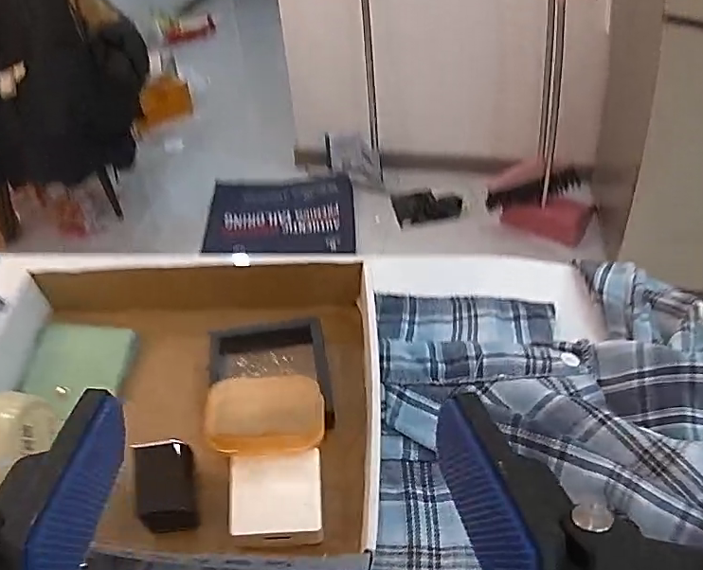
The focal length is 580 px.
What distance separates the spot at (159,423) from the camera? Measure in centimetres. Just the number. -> 32.7
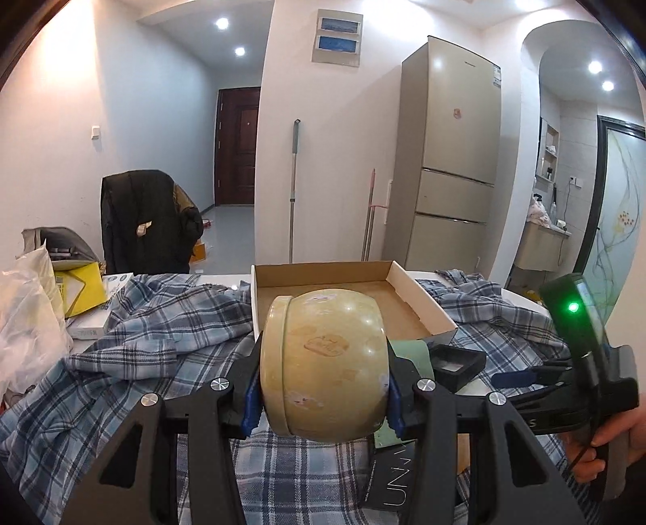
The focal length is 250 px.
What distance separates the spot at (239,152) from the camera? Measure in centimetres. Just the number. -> 368.0
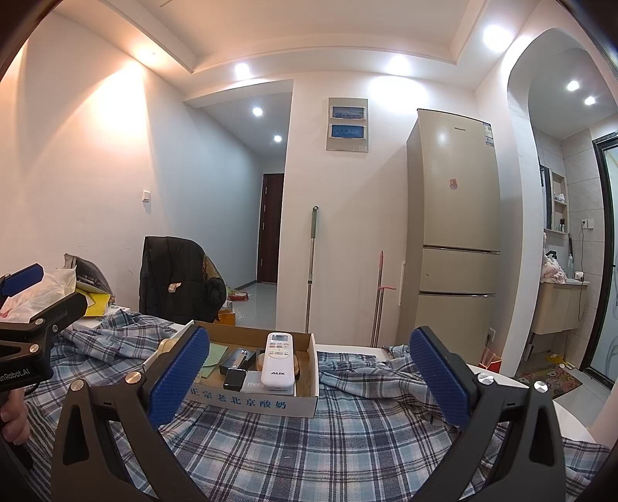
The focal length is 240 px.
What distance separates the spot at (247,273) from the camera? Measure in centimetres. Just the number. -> 423.0
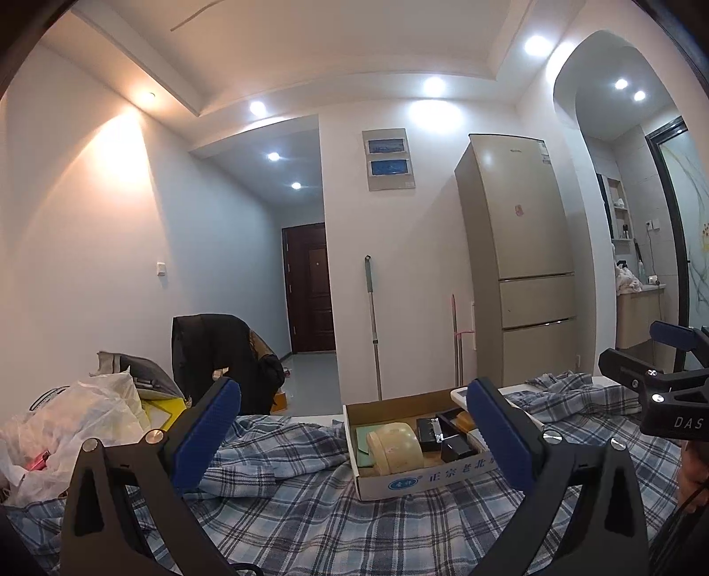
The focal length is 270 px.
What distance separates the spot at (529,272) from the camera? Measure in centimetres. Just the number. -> 118.7
